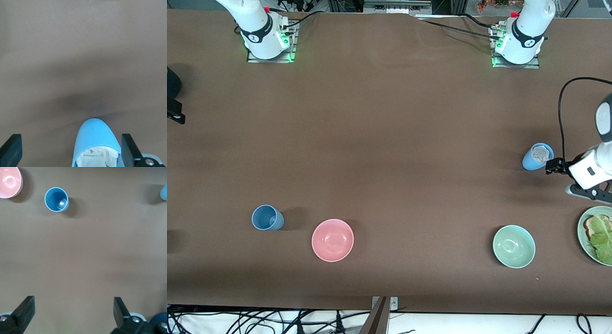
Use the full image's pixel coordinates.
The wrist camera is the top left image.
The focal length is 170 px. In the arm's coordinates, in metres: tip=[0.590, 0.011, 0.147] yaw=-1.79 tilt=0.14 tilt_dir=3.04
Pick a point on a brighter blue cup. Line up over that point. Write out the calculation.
Brighter blue cup: at (96, 150)
Where the gripper would land: (75, 88)
Error right in the picture: about 0.032 m
Error up in the picture: about -0.081 m
Picture right, in the arm's axes = (cos(yaw), sin(yaw)) = (cos(-1.79), sin(-1.79)) = (-0.217, -0.976)
Picture up, in the arm's axes = (-sin(yaw), cos(yaw)) = (0.976, -0.217)
Move = error right * picture right + error up * picture up = 0.032 * (-0.217, -0.976) + (-0.081) * (0.976, -0.217) = (-0.086, -0.014) m
Target = tip + move = (0.590, 0.011) + (-0.086, -0.014) = (0.504, -0.003) m
Length of the move = sqrt((-0.086)^2 + (-0.014)^2) = 0.087 m
Lined up already (within 0.02 m)? 0.087 >= 0.02, so no
